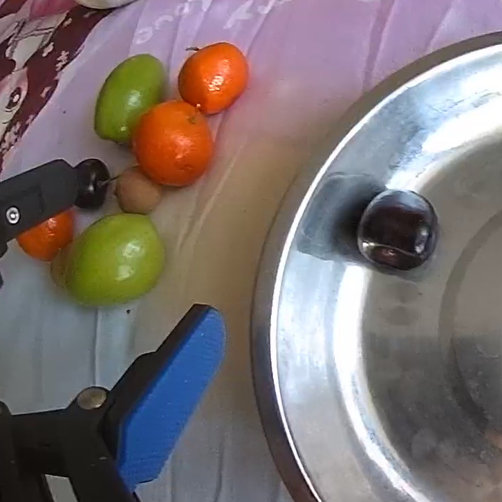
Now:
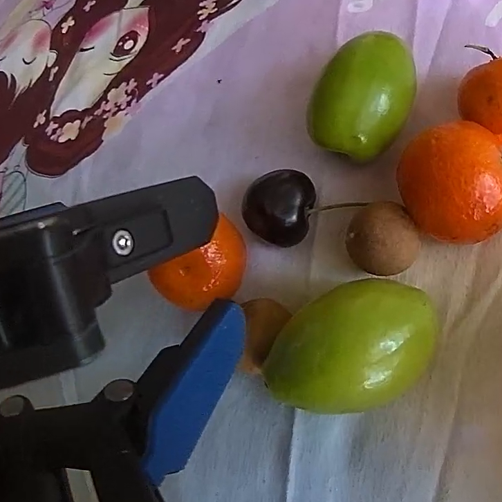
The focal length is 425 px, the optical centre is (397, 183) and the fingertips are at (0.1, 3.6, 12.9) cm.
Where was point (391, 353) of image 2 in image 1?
[132, 257]
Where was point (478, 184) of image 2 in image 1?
[167, 139]
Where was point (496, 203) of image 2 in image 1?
[185, 152]
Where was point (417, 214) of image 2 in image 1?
[145, 170]
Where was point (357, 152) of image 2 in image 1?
[120, 138]
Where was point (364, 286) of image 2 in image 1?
[112, 218]
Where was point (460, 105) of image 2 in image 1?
[180, 92]
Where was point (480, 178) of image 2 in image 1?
[169, 135]
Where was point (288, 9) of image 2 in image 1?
[104, 50]
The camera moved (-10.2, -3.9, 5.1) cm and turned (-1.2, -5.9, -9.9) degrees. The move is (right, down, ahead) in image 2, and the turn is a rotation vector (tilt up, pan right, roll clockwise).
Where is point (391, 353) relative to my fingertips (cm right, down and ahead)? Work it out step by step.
Match in image 1: (132, 257)
Lens distortion: too large to triangulate
Estimated depth ≈ 10.7 cm
Right of the camera ≈ -0.2 cm
Down from the camera ≈ 4.5 cm
From the fingertips = (right, down, depth) − fingertips = (-0.2, 4.5, 10.7) − (0.1, 3.6, 12.9) = (-0.3, 0.9, -2.2) cm
Between the fingers? yes
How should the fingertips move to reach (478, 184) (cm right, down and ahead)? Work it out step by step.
Match in image 1: (167, 139)
Lens distortion: too large to triangulate
Estimated depth ≈ 12.4 cm
Right of the camera = (x − centre x) × depth / focal length = (478 − 397) × 12.4 / 425 = 2.4 cm
Down from the camera = (y − centre y) × depth / focal length = (184 − 183) × 12.4 / 425 = 0.0 cm
From the fingertips = (right, down, depth) − fingertips = (2.4, 0.0, 12.4) − (0.1, 3.6, 12.9) = (2.3, -3.6, -0.5) cm
Between the fingers? no
